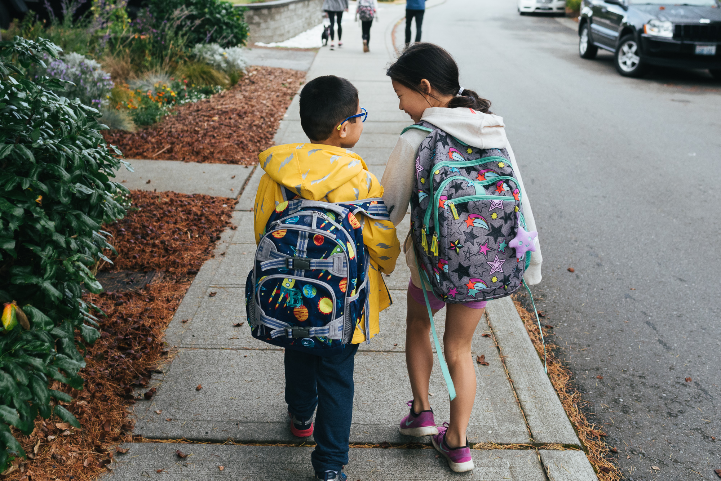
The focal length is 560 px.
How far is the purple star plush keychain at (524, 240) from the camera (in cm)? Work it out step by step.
Endpoints: (536, 231), (518, 259)
Physical span ≈ 12.7 cm
Apparent span = √((536 − 518)² + (259 − 231)²) = 33 px
Distance = focal length × physical span ÷ apparent span = 560 × 12.7 ÷ 33 = 215.5 cm
